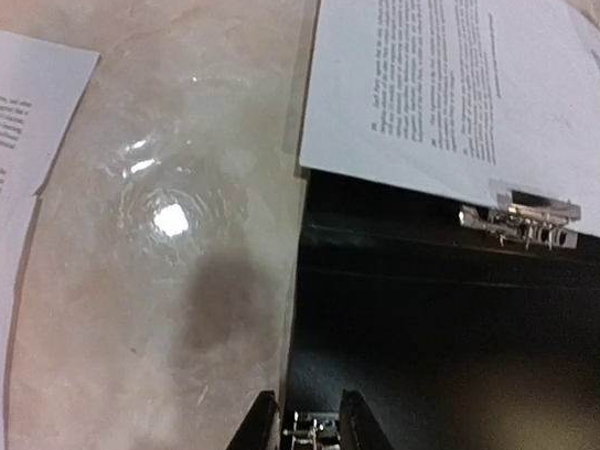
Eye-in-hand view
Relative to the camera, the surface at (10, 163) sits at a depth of 14.0 cm.
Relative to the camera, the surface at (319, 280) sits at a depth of 17.4 cm.
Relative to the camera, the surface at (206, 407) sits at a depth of 15.6 cm.
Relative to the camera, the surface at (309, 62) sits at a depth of 18.5 cm.
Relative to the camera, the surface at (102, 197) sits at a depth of 15.3 cm.
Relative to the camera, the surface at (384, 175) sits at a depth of 18.9 cm.
